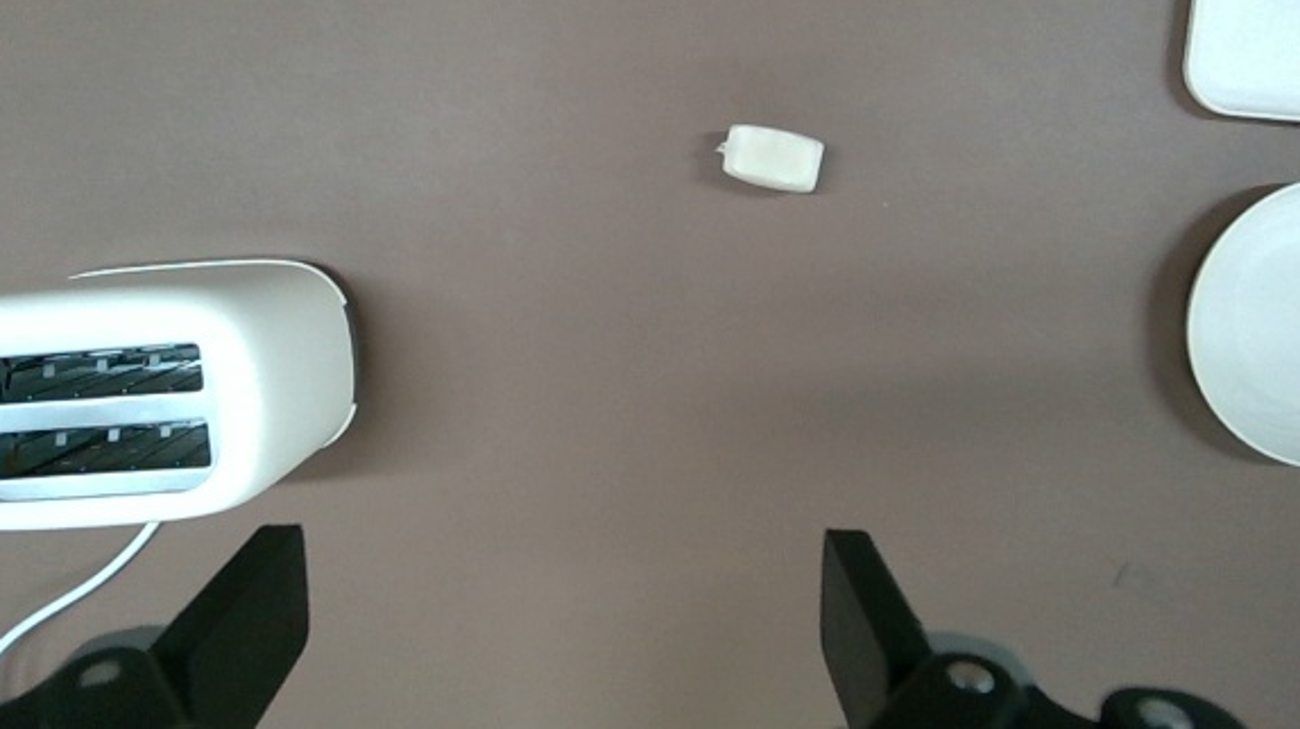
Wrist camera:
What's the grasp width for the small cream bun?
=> To grasp the small cream bun, the gripper must open about 0.037m.
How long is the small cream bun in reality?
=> Tip to tip, the small cream bun measures about 0.069m.
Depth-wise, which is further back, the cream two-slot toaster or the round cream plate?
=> Checking the cream two-slot toaster against the round cream plate, the farther from the camera turns out to be the round cream plate.
